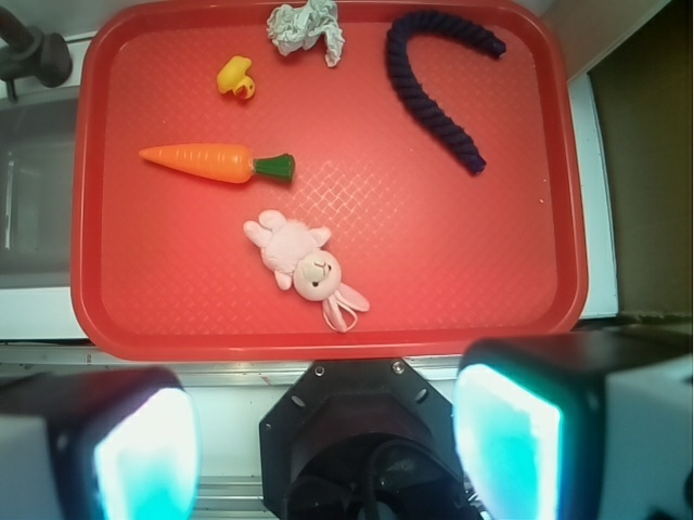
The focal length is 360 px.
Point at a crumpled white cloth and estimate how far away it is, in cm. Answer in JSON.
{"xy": [305, 27], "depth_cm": 26.3}
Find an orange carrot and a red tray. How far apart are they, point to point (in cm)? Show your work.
Orange carrot: at (213, 163), depth ~ 27.1 cm
Red tray: at (467, 260), depth ~ 28.6 cm
Offset across the image ~ 21.3 cm
Depth offset = 28.6 - 27.1 = 1.5 cm
Straight-line distance = sqrt(offset across the image**2 + depth offset**2) = sqrt(21.3**2 + 1.5**2) = 21.4 cm
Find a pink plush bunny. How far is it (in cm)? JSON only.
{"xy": [303, 267], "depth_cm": 25.6}
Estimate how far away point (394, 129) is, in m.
0.294
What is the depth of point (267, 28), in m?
0.287
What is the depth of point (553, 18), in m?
0.288
